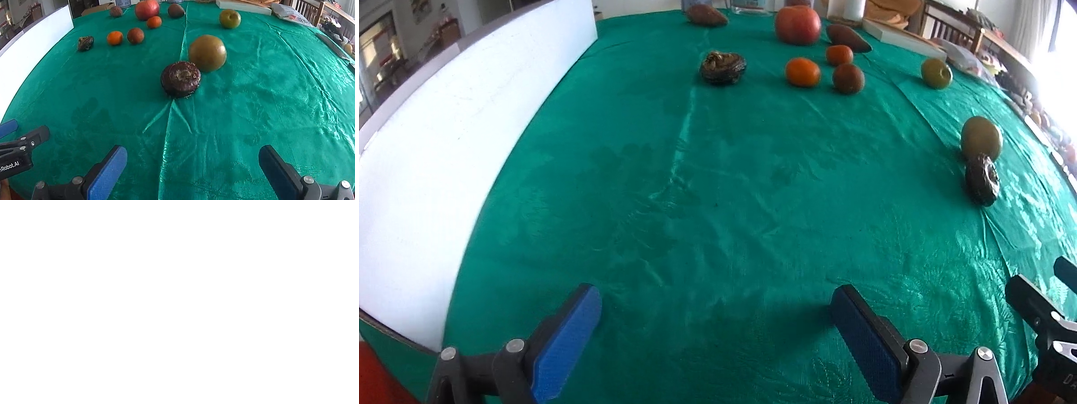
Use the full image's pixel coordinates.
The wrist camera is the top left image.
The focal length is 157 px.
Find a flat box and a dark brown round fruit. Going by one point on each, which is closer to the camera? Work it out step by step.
Flat box: pixel (243, 4), depth ≈ 45.6 cm
Dark brown round fruit: pixel (181, 79), depth ≈ 16.1 cm
Depths: 16.1 < 45.6
Answer: dark brown round fruit
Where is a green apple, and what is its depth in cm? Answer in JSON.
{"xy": [230, 19], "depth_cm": 29.9}
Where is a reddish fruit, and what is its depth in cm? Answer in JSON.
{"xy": [135, 35], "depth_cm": 24.8}
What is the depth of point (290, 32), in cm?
36.7
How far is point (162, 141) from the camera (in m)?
0.134
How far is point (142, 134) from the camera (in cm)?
13.8
